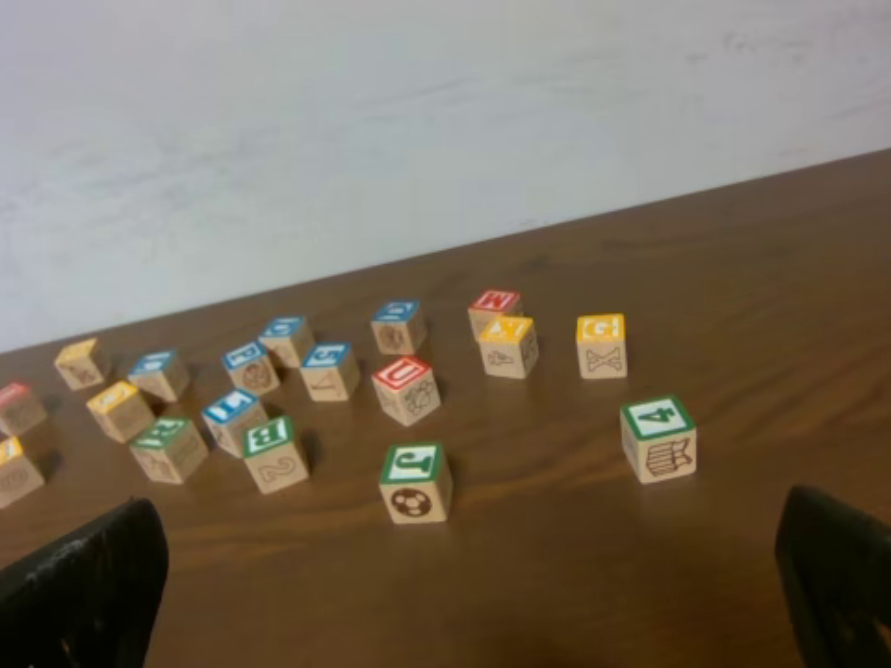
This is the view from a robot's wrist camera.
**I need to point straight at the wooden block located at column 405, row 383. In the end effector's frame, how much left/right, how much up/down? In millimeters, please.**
left by 36 mm and down by 118 mm

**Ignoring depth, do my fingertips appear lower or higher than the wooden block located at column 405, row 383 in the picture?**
lower

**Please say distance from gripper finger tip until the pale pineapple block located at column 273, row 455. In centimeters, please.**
29 cm

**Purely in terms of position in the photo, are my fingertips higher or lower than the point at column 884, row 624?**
higher

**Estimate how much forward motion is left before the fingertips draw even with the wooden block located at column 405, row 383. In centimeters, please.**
26 cm

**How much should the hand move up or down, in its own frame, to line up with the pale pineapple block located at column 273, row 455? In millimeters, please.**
down by 144 mm

